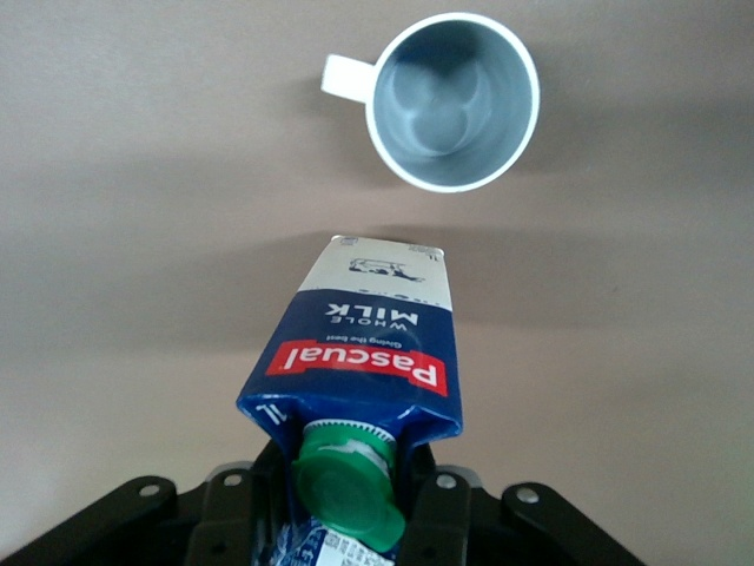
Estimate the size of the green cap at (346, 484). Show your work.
Actual size ~ 3.6 cm
Edges: (339, 420), (353, 537)
Size in pixels = sqrt((353 - 339)**2 + (537 - 420)**2) = 118 px
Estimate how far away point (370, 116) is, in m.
0.224
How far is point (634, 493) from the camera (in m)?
0.450
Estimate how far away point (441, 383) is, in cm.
14.3
